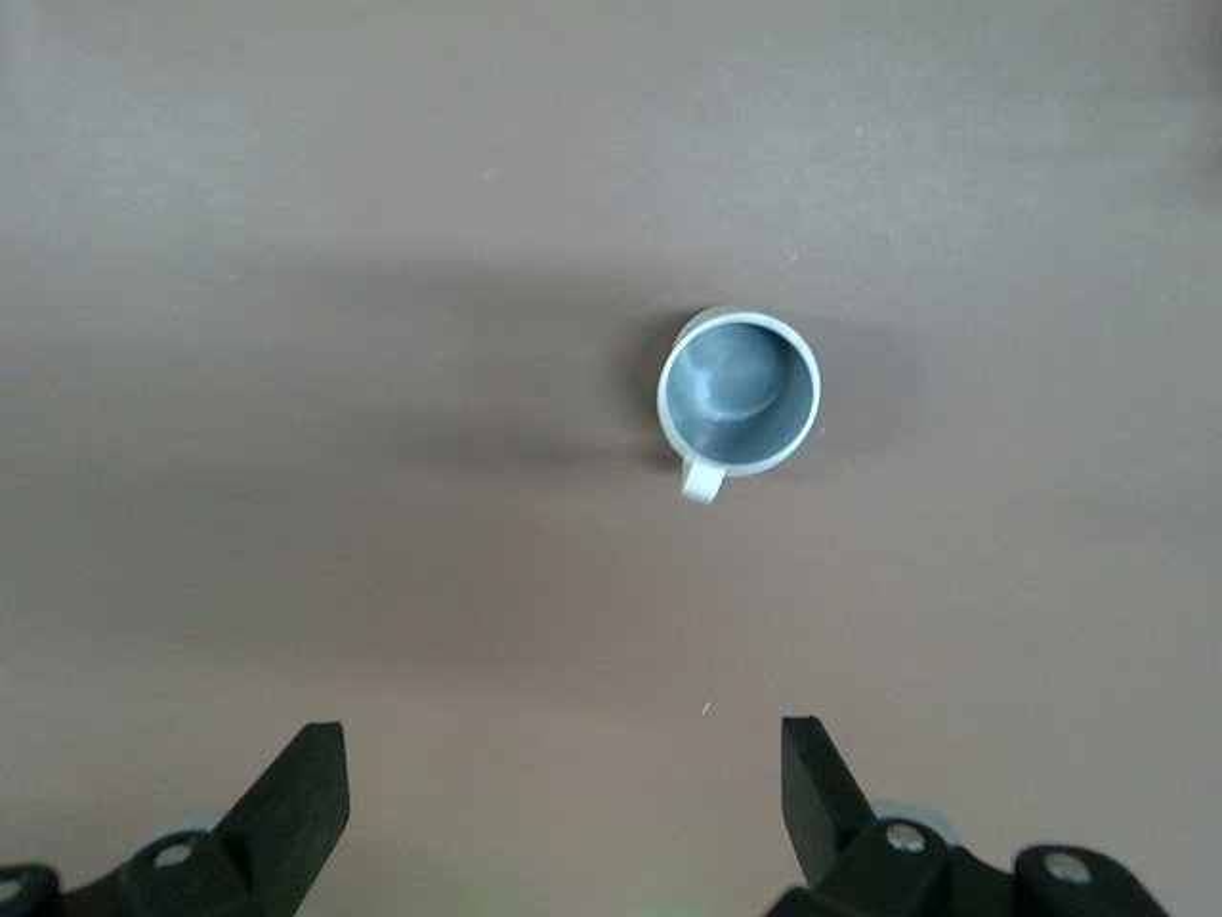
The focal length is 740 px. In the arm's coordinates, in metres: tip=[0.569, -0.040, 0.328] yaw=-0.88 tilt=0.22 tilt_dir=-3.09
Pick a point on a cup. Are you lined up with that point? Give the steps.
Cup: pixel (739, 383)
Going straight down, the gripper lands at: (662, 404)
Gap right in the picture ~ 0.050 m
Gap up in the picture ~ 0.015 m
Picture right, in the arm's axes = (cos(yaw), sin(yaw)) = (cos(-0.88), sin(-0.88)) = (0.637, -0.771)
Picture up, in the arm's axes = (-sin(yaw), cos(yaw)) = (0.771, 0.637)
Move = gap right * picture right + gap up * picture up = 0.050 * (0.637, -0.771) + 0.015 * (0.771, 0.637) = (0.043, -0.029) m
Goal = tip + move = (0.569, -0.040) + (0.043, -0.029) = (0.612, -0.069) m
Length of the move = sqrt(0.043**2 + (-0.029)**2) = 0.052 m
Lined up (within 0.02 m)? 0.052 >= 0.02, so no
